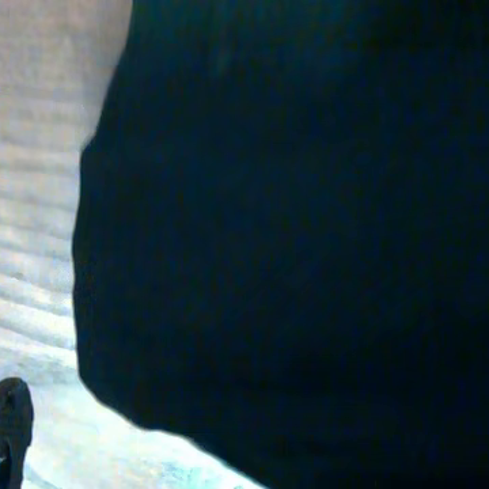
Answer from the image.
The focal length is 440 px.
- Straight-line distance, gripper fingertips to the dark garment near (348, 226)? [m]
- Approximately 0.050 meters.
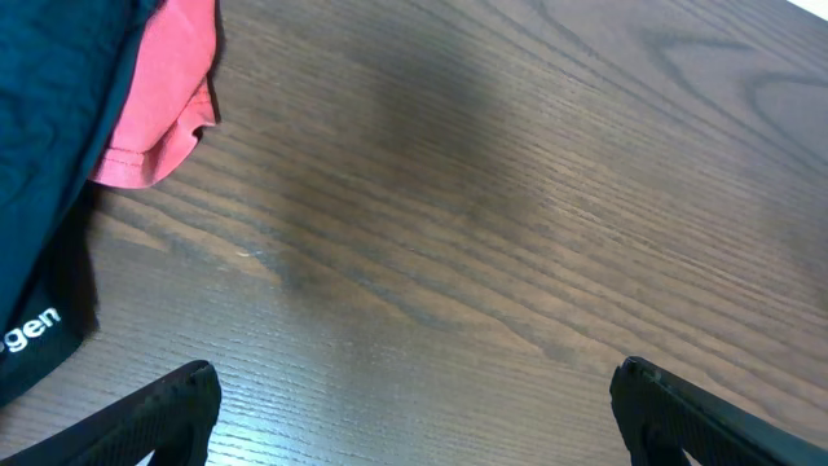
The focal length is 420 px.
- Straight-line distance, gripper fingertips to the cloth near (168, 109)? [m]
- Approximately 0.192 meters.
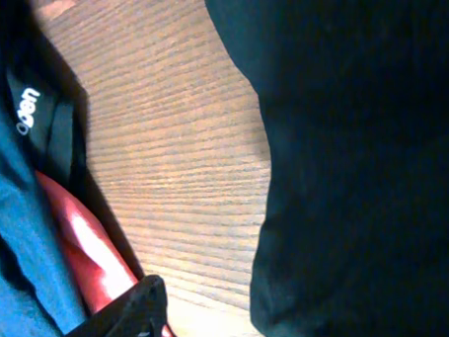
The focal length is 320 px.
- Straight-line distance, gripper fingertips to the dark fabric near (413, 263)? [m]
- Approximately 0.057 meters.
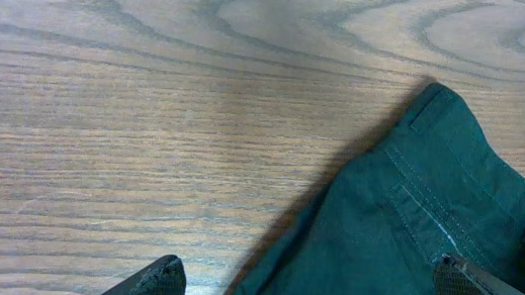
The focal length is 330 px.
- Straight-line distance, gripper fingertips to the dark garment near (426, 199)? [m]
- Approximately 0.218 meters.
